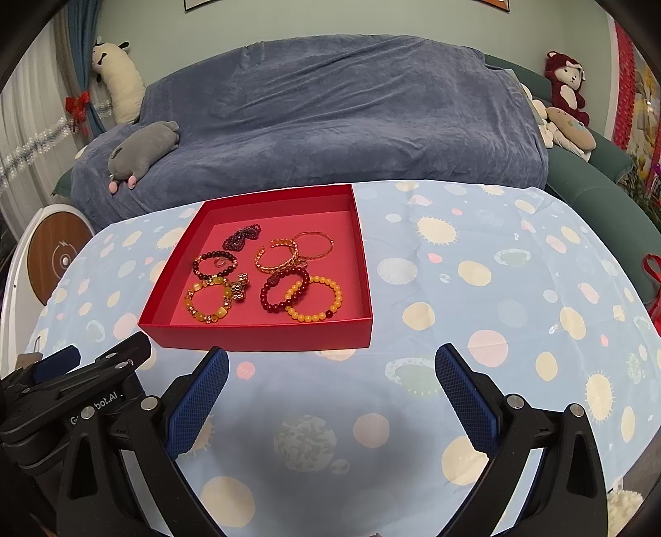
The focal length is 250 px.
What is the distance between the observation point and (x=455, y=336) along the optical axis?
0.765 ft

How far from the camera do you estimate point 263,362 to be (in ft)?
0.76

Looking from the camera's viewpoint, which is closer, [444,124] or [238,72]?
[444,124]

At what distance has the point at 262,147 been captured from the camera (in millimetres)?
820

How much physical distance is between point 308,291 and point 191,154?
1.00 meters

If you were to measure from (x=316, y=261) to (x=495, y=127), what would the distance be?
1.14 meters

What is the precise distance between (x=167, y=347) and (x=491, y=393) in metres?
0.30

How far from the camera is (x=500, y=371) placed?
7.84 inches

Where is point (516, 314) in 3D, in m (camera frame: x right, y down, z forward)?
(0.215, 0.042, 0.240)

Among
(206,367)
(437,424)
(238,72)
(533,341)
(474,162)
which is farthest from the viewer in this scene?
(238,72)

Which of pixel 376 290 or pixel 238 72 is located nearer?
pixel 376 290

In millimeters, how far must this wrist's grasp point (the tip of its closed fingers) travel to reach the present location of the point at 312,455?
114

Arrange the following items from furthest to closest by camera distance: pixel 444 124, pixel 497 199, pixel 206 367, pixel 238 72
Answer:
pixel 238 72
pixel 444 124
pixel 497 199
pixel 206 367

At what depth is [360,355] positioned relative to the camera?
9.11 inches

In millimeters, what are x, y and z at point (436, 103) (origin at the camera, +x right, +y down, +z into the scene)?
(495, -823, 926)

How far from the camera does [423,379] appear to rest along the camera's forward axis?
207 millimetres

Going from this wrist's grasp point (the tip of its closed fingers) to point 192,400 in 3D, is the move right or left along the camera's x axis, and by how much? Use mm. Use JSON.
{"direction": "left", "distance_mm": 47}

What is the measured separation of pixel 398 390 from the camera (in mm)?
203

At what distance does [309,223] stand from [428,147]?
2.246 feet

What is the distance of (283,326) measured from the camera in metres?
0.20

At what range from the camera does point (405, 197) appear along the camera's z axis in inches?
16.51

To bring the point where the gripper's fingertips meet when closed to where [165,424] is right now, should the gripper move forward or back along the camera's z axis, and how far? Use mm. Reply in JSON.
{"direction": "back", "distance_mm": 77}

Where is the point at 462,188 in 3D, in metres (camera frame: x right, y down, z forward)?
(0.261, -0.180, 0.443)

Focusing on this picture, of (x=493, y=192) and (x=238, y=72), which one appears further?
(x=238, y=72)

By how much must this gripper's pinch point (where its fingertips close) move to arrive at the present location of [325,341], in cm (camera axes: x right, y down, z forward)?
(-0.6, 2.0, 9.4)

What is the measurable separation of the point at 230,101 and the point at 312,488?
1.45 meters

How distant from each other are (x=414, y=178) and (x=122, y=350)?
3.042 ft
